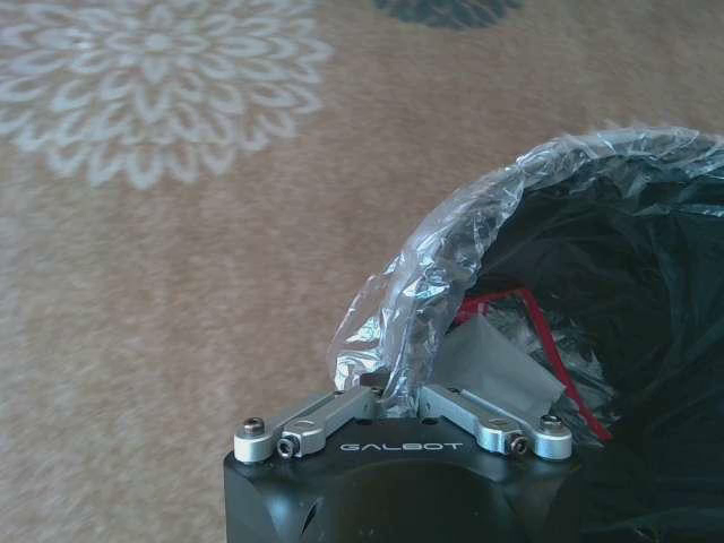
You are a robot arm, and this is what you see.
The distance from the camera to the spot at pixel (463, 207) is 0.173 m.
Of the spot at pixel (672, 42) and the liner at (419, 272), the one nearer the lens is the liner at (419, 272).
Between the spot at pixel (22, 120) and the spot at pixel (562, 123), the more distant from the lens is the spot at pixel (562, 123).
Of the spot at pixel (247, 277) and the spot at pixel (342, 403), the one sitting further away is the spot at pixel (247, 277).
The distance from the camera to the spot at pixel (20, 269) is 0.454 m.
